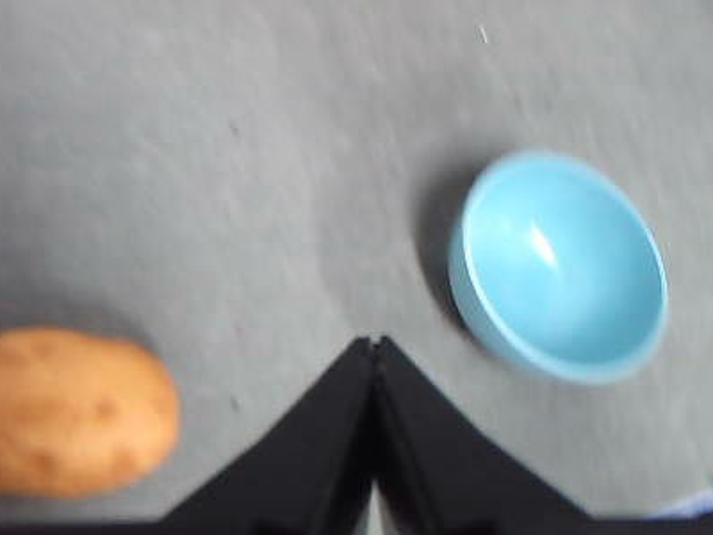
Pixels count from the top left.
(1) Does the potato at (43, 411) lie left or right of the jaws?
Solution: Left
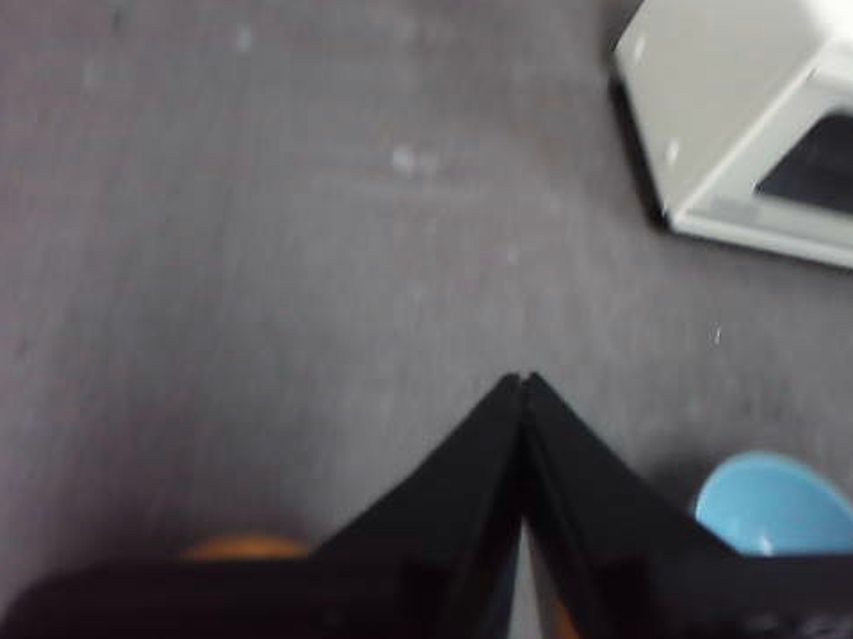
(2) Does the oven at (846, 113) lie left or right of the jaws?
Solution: Right
